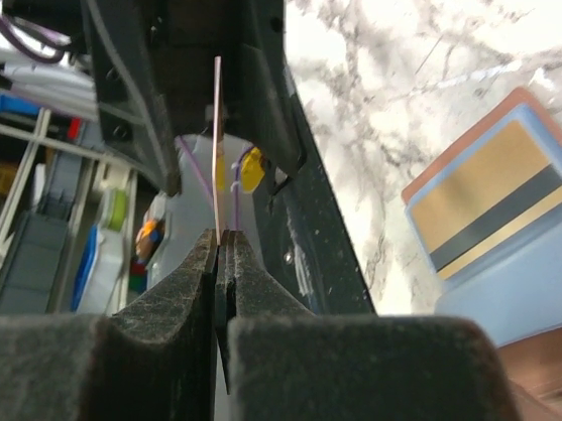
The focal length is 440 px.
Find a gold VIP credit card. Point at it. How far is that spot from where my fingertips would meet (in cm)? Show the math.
Where the fingertips would meet: at (224, 236), depth ≈ 14.9 cm
Gold VIP credit card: at (503, 188), depth ≈ 23.1 cm
Forward = object depth - fingertip depth = 23.1 - 14.9 = 8.2 cm
Right of the fingertips ≈ 14.5 cm
Down from the fingertips ≈ -1.5 cm
Straight-line distance = √(forward² + right² + down²) = √(8.2² + 14.5² + (-1.5)²) = 16.7 cm
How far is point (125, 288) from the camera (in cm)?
216.6
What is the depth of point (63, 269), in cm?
216.8
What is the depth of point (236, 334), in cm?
3.4
